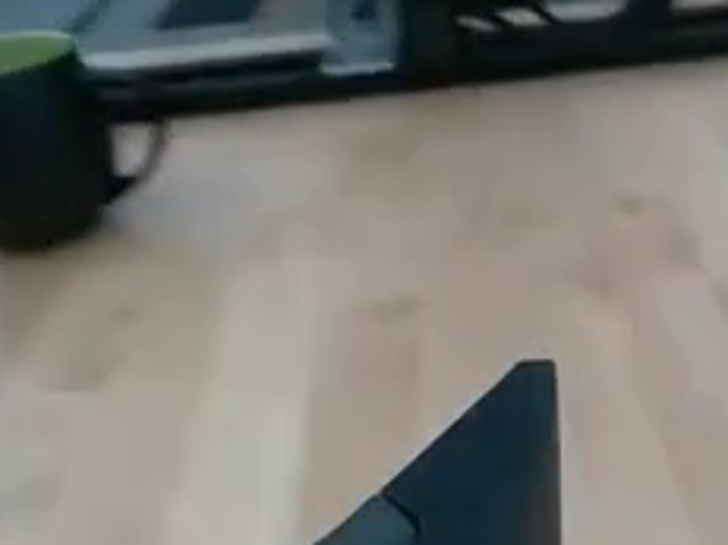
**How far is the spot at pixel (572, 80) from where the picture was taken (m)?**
0.72 metres

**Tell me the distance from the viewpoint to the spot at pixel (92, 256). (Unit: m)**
0.60 metres

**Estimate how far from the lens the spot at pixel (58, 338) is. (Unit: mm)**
529 millimetres

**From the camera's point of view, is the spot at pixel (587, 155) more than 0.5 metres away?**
yes

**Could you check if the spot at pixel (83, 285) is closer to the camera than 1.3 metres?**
yes

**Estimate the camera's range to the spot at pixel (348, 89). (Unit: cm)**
75 centimetres

